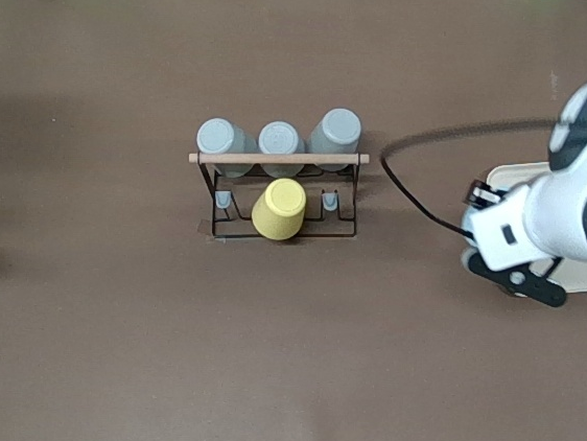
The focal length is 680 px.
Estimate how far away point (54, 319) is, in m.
1.062
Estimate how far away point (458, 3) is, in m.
1.250
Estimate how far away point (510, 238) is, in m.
0.706
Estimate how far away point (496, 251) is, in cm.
71.3
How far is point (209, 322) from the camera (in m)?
1.063
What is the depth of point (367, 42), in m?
1.224
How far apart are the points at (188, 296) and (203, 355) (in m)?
0.097
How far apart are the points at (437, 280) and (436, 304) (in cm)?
3.9
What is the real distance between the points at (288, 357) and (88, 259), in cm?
35.9
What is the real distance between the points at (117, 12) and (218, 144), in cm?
44.3
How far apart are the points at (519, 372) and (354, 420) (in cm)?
26.1
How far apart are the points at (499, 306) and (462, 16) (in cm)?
53.4
